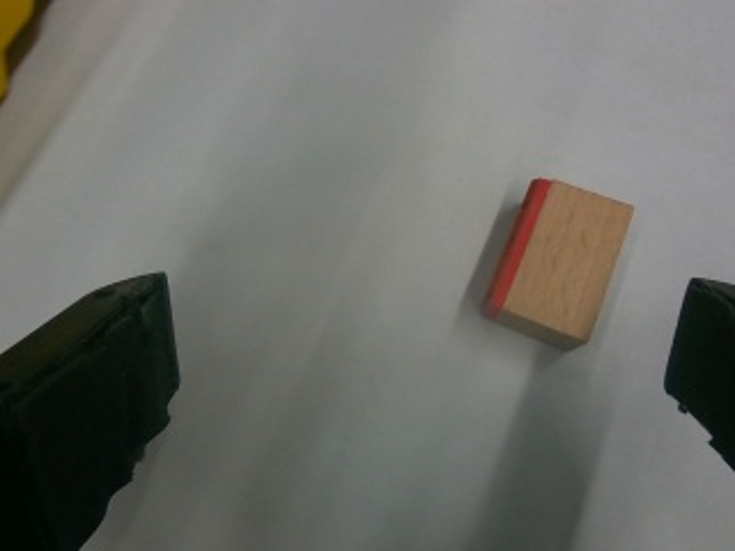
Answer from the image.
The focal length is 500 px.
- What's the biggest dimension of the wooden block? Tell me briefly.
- 3.7 centimetres, roughly.
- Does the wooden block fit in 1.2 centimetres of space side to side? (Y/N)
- N
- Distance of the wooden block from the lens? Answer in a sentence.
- That's 11.5 centimetres.
